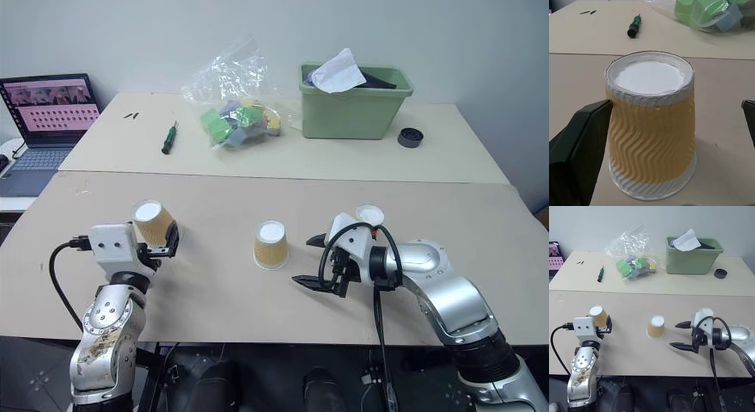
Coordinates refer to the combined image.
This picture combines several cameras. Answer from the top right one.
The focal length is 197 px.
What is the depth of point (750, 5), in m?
0.39
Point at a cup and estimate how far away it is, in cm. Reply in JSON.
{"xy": [649, 123], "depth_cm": 11.4}
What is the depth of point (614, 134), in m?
0.13
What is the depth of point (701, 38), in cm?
39.3
